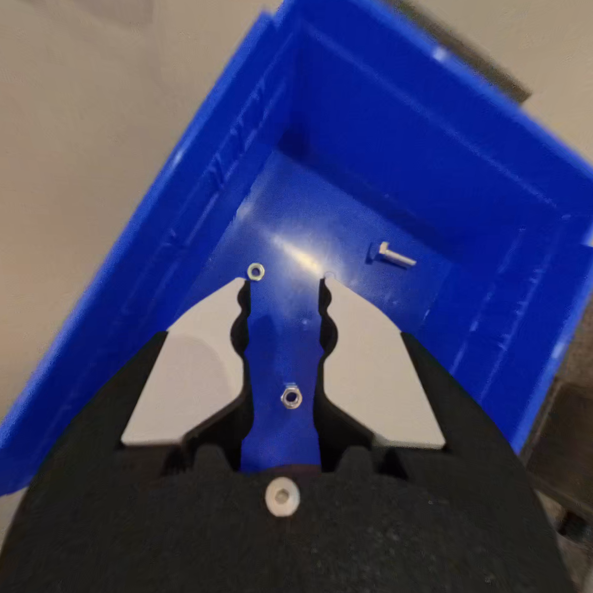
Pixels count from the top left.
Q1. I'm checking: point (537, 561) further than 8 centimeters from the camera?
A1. no

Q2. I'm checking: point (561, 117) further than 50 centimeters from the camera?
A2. no

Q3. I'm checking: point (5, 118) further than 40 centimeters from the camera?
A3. no

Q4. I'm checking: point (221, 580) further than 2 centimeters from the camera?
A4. yes

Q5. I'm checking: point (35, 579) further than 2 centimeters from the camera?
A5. yes

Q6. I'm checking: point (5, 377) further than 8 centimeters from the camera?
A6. yes

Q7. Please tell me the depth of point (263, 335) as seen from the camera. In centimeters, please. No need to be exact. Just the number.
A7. 22

